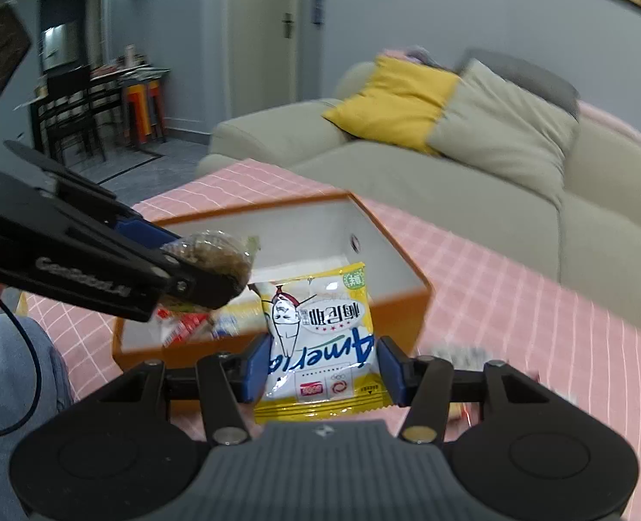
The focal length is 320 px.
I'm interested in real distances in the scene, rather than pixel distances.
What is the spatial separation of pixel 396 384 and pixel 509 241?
59.4 centimetres

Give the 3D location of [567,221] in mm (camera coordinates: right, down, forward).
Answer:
(639, -106, 653)

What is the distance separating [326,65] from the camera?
4.777 ft

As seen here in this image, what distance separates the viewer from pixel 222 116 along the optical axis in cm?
221.4

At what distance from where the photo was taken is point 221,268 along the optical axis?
0.486ft

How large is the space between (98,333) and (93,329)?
0.01 metres

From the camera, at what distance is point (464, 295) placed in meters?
0.44

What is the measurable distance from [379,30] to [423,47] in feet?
0.76

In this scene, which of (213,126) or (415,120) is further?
(213,126)

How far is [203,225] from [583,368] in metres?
0.56

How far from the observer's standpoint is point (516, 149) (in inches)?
29.88

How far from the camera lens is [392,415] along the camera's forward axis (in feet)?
0.98

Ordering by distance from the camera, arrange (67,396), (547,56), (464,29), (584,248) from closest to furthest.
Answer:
1. (67,396)
2. (584,248)
3. (547,56)
4. (464,29)

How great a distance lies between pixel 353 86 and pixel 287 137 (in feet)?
1.73

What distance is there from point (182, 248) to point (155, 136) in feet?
9.17

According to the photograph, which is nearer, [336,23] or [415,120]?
[415,120]

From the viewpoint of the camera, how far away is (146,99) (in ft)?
6.68

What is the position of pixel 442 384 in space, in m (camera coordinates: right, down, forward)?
(0.032, 0.033, 0.077)

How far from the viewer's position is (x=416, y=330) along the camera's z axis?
31.7 centimetres

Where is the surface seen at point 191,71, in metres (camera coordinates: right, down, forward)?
(-0.973, -1.420, 1.972)

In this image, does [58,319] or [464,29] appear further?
[464,29]

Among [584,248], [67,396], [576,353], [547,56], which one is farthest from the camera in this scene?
[547,56]

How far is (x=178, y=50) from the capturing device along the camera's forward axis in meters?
1.93
